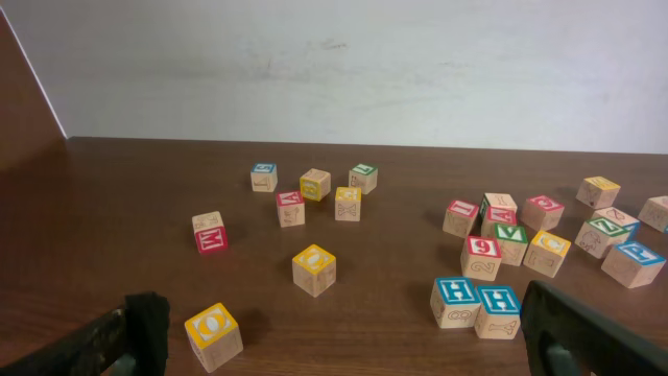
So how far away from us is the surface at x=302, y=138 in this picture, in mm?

636

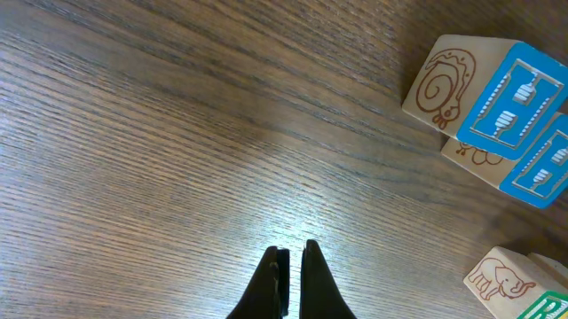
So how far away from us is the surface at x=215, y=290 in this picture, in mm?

138

